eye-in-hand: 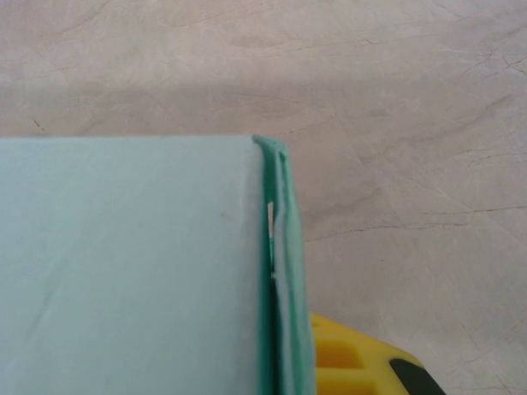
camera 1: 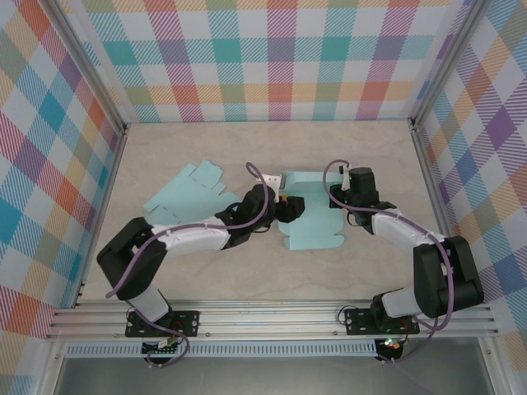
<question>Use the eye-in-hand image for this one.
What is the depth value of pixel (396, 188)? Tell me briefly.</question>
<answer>Depth: 0.193 m.</answer>
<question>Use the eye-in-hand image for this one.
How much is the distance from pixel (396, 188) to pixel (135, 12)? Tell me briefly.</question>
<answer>Straight line: 0.283 m.</answer>
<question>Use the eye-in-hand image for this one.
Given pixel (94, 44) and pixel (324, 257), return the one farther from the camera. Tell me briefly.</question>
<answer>pixel (94, 44)</answer>
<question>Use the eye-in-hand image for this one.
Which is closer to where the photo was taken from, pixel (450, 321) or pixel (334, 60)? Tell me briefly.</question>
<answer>It's pixel (450, 321).</answer>
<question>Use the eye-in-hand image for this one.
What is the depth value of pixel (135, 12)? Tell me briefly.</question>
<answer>0.310 m, roughly.</answer>
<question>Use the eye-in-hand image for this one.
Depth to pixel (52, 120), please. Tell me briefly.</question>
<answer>About 0.282 m.</answer>
